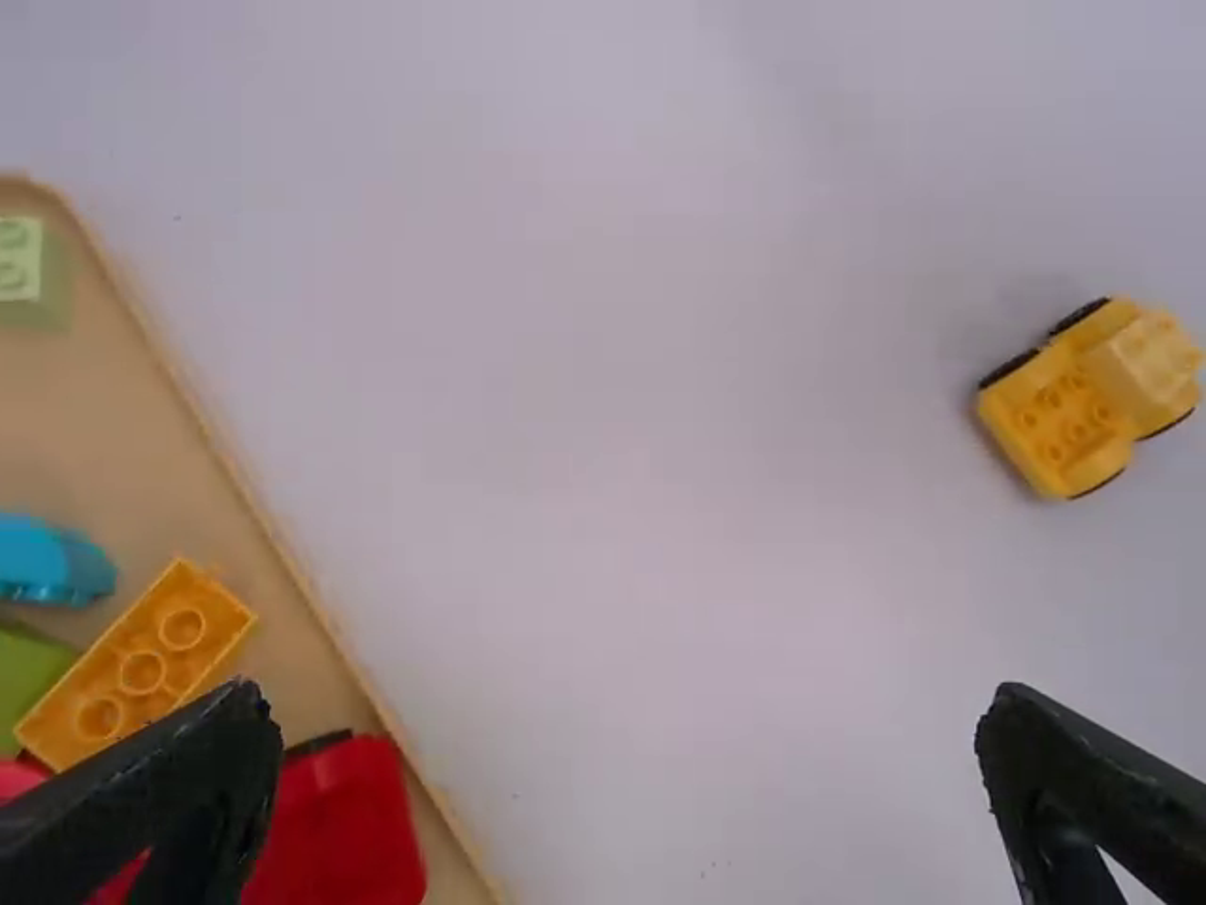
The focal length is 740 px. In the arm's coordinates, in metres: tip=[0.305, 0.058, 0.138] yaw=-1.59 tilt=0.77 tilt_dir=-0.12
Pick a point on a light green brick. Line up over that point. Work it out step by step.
Light green brick: at (29, 270)
Going straight down, the gripper lands at: (572, 705)
Error right in the picture ≈ -0.191 m
Error up in the picture ≈ 0.143 m
Picture right, in the arm's axes = (cos(yaw), sin(yaw)) = (cos(-1.59), sin(-1.59)) = (-0.019, -1.000)
Picture up, in the arm's axes = (-sin(yaw), cos(yaw)) = (1.000, -0.019)
Move = error right * picture right + error up * picture up = -0.191 * (-0.019, -1.000) + 0.143 * (1.000, -0.019) = (0.147, 0.188) m
Target = tip + move = (0.305, 0.058) + (0.147, 0.188) = (0.452, 0.246) m
Length of the move = sqrt(0.147^2 + 0.188^2) = 0.239 m
Lined up to begin with (within 0.02 m)? 0.239 >= 0.02, so no
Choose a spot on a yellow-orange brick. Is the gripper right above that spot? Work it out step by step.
Yellow-orange brick: at (136, 664)
Going straight down, the gripper lands at: (572, 705)
Error right in the picture ≈ -0.134 m
Error up in the picture ≈ 0.012 m
Picture right, in the arm's axes = (cos(yaw), sin(yaw)) = (cos(-1.59), sin(-1.59)) = (-0.019, -1.000)
Picture up, in the arm's axes = (-sin(yaw), cos(yaw)) = (1.000, -0.019)
Move = error right * picture right + error up * picture up = -0.134 * (-0.019, -1.000) + 0.012 * (1.000, -0.019) = (0.015, 0.134) m
Target = tip + move = (0.305, 0.058) + (0.015, 0.134) = (0.320, 0.192) m
Length of the move = sqrt(0.015^2 + 0.134^2) = 0.135 m
Lined up (within 0.02 m)? 0.135 >= 0.02, so no
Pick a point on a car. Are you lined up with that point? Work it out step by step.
Car: at (1058, 419)
Going straight down, the gripper lands at: (572, 705)
Error right in the picture ≈ 0.200 m
Error up in the picture ≈ 0.112 m
Picture right, in the arm's axes = (cos(yaw), sin(yaw)) = (cos(-1.59), sin(-1.59)) = (-0.019, -1.000)
Picture up, in the arm's axes = (-sin(yaw), cos(yaw)) = (1.000, -0.019)
Move = error right * picture right + error up * picture up = 0.200 * (-0.019, -1.000) + 0.112 * (1.000, -0.019) = (0.108, -0.202) m
Target = tip + move = (0.305, 0.058) + (0.108, -0.202) = (0.413, -0.144) m
Length of the move = sqrt(0.108^2 + (-0.202)^2) = 0.229 m
Lined up (within 0.02 m)? 0.229 >= 0.02, so no
